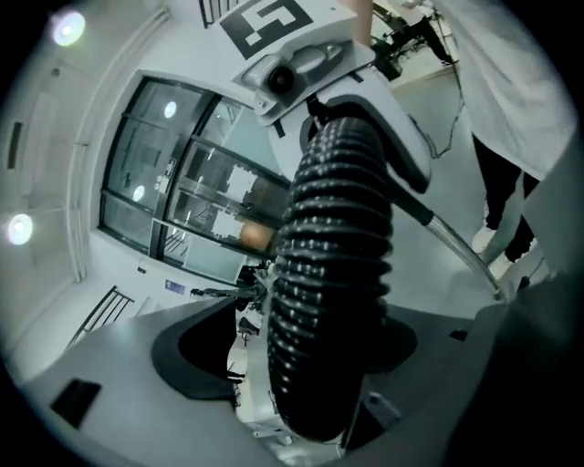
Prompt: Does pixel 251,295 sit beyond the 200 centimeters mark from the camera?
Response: yes

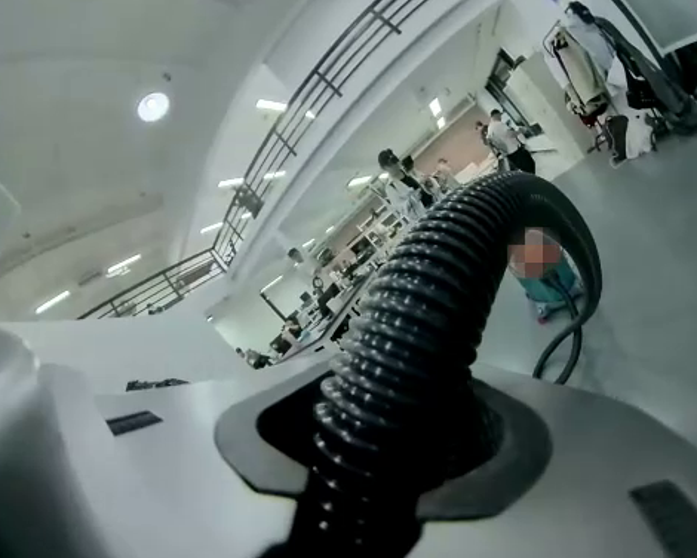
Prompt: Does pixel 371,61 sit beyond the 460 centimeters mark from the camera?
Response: no

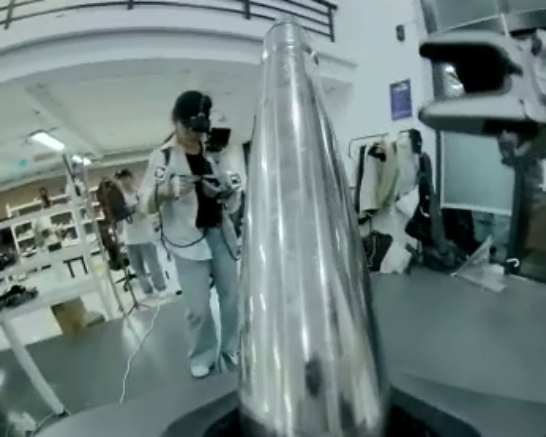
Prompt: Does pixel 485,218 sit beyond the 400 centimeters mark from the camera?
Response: no

